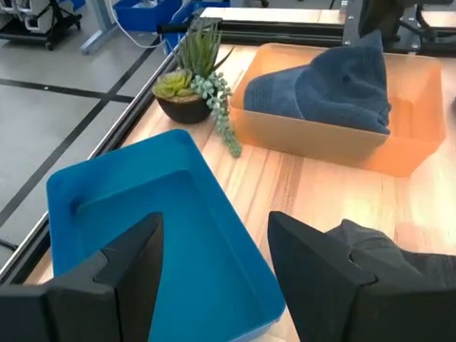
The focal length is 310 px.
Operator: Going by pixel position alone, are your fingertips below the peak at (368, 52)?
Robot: yes
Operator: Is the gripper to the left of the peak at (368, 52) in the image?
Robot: yes
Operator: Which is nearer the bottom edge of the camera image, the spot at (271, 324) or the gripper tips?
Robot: the spot at (271, 324)
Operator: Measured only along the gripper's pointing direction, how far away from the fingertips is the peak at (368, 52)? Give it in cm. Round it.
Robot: 35
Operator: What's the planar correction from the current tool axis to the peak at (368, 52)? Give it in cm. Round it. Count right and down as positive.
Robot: 23, -7
